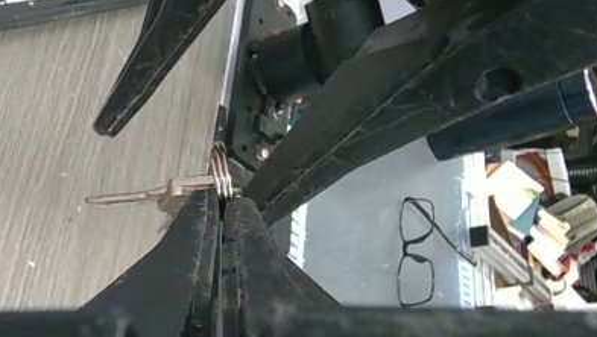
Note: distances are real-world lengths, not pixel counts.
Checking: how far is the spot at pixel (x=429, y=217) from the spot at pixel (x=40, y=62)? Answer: They're about 0.552 meters apart.
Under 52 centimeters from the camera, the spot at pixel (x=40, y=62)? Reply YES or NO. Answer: YES
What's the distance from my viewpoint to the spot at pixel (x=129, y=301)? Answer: The depth is 0.082 meters.
